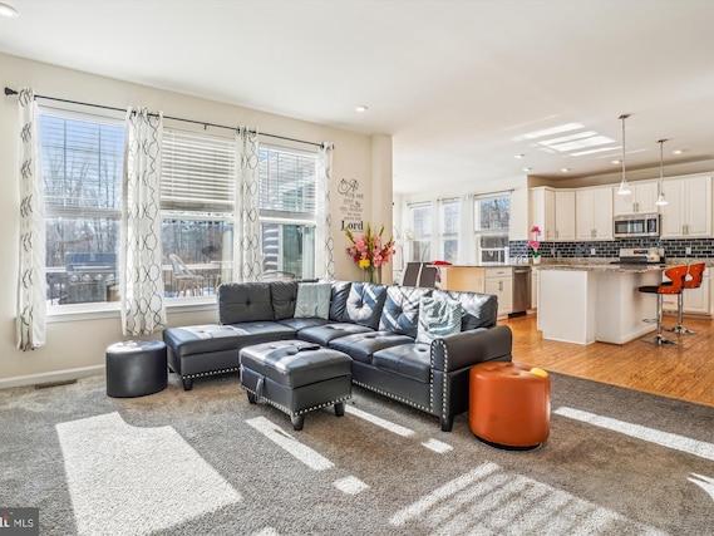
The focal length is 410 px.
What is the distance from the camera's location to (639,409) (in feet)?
10.00

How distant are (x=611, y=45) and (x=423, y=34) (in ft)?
5.11

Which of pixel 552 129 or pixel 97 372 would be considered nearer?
pixel 97 372

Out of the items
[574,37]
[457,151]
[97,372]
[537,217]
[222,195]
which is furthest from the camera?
[537,217]

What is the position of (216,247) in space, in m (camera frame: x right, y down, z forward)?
(-1.62, -0.23, 4.73)

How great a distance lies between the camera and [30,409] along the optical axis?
3032 millimetres

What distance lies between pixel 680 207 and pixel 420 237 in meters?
5.11

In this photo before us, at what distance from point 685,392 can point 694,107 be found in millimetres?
3351

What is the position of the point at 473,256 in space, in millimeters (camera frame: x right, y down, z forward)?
(2592, -251, 9192)

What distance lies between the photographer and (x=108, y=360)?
3.29 m

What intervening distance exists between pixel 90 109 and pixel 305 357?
3195mm

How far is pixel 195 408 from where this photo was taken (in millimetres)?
3082

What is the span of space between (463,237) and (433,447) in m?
7.25

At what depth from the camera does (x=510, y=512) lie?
1848 mm

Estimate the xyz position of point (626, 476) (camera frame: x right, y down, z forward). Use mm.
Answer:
(1397, 1079, 2148)

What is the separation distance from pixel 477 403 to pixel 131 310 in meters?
3.29

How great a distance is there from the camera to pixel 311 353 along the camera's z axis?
293 cm

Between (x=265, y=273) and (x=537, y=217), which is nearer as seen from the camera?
(x=265, y=273)

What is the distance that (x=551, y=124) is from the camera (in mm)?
5364

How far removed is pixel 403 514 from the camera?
1.83m

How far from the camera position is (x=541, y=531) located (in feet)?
5.64

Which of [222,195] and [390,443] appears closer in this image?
[390,443]

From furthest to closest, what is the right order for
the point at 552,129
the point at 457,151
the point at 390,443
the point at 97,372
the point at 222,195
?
the point at 457,151 → the point at 552,129 → the point at 222,195 → the point at 97,372 → the point at 390,443
